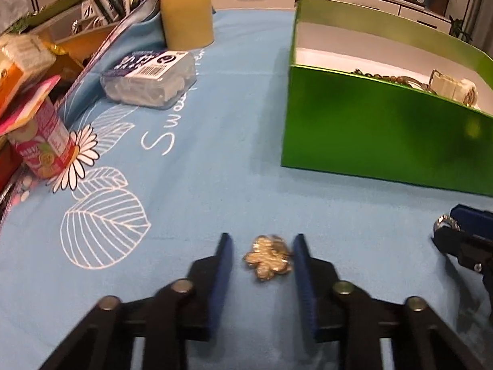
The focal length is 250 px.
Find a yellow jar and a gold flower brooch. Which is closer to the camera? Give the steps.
Yellow jar: at (185, 13), depth ≈ 24.7 cm
Gold flower brooch: at (266, 264), depth ≈ 11.4 cm
Compare the depths: 11.4 < 24.7
Answer: gold flower brooch
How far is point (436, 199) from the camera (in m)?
0.147
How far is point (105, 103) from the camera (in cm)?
21.1
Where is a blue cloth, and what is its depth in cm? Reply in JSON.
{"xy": [189, 172], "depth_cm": 15.9}
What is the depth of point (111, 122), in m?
0.191
